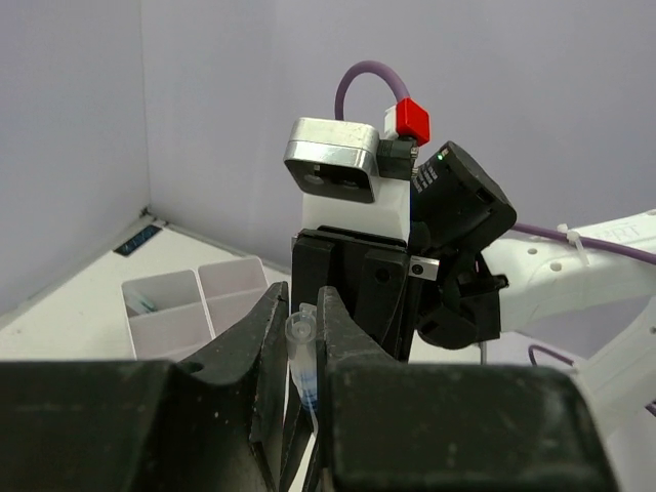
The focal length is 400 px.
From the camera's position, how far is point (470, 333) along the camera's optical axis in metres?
0.292

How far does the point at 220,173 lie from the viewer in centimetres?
79.9

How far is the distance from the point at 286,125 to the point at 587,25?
0.443 metres

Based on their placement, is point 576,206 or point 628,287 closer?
point 628,287

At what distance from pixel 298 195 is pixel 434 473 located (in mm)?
749

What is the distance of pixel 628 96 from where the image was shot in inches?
20.17

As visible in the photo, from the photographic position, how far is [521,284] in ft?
0.953

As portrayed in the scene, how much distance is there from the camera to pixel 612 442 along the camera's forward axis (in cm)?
61.7

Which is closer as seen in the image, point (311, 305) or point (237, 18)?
point (311, 305)

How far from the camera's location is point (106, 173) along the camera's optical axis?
0.726 meters

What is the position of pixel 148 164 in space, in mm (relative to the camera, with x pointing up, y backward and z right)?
(178, -835, -359)

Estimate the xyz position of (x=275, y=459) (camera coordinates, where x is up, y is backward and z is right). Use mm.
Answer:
(-47, -90, -10)

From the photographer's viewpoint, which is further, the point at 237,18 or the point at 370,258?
the point at 237,18

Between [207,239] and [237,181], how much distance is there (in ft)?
0.417

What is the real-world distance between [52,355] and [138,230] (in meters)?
0.292

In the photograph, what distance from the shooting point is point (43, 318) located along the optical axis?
0.576 m

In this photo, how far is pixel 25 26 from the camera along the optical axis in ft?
1.644

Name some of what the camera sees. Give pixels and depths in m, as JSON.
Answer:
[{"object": "divided white tray", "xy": [199, 292], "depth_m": 0.547}]
